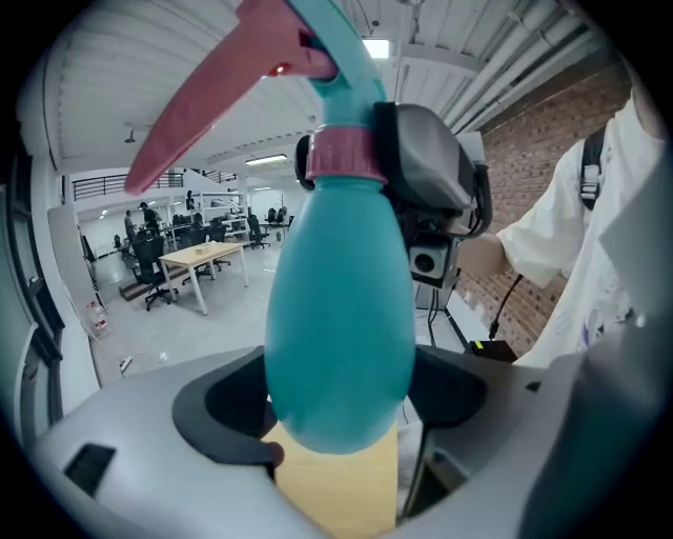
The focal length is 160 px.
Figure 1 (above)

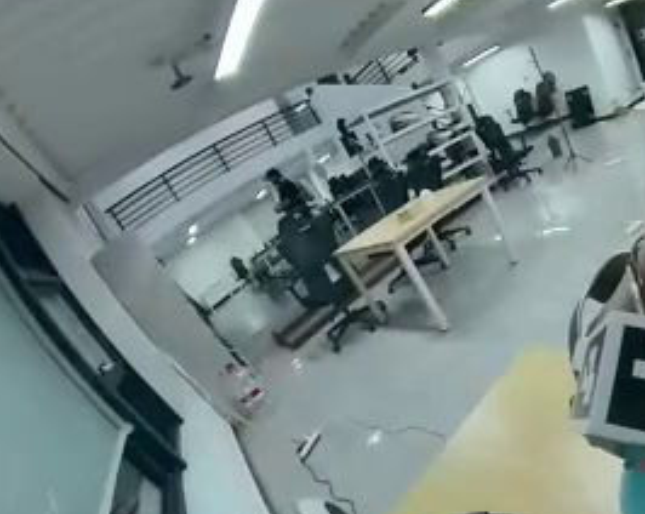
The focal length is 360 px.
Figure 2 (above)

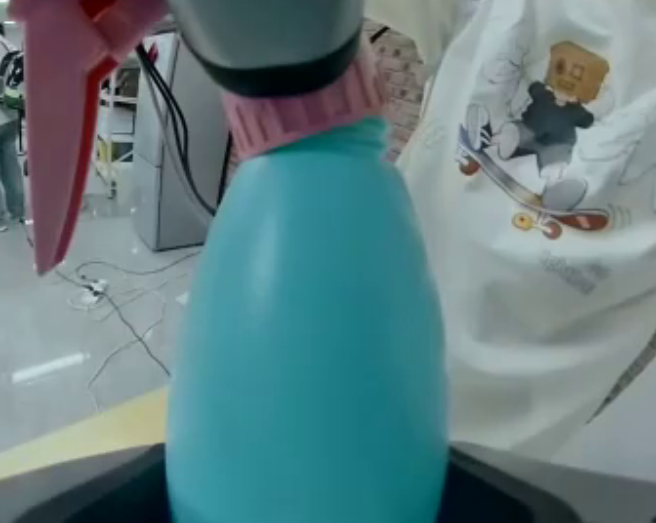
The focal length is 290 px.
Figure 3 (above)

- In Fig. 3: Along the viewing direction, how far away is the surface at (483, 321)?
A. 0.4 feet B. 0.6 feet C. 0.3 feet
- B
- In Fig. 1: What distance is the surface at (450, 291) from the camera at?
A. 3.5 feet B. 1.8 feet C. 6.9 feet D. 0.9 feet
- C
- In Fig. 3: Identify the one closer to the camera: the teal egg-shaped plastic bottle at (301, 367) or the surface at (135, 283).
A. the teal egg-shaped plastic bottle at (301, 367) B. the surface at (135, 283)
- A
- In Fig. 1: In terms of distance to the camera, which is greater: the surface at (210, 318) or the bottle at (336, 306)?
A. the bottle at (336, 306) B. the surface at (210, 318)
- B
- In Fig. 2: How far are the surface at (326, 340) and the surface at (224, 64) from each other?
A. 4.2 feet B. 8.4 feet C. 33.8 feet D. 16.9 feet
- B
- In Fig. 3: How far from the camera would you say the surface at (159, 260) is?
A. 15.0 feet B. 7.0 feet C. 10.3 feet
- B
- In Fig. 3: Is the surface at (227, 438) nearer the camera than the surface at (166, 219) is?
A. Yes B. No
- A
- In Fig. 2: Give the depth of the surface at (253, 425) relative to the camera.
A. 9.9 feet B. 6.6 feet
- A
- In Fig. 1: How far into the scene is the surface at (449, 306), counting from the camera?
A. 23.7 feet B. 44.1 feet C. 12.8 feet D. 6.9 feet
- D
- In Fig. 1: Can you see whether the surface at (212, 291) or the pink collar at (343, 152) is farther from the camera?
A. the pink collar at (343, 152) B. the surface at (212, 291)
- B
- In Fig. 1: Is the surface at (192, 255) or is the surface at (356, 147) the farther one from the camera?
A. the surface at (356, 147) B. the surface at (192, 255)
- B
